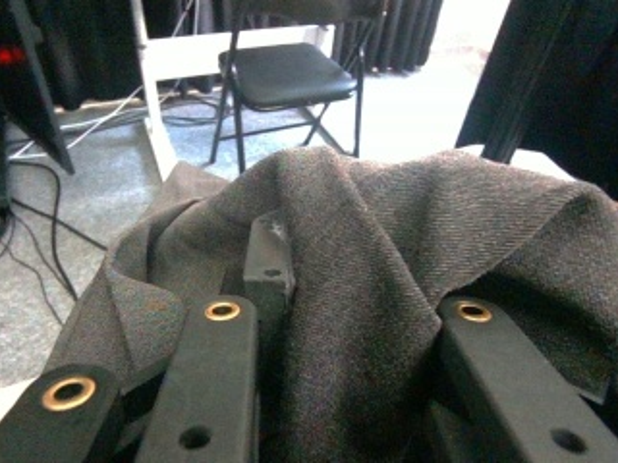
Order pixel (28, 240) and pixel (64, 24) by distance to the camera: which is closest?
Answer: Pixel (28, 240).
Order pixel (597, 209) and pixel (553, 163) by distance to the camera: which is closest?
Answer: Pixel (597, 209).
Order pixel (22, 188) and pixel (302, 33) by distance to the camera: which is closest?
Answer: Pixel (22, 188).
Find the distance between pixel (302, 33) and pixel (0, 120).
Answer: About 120cm.
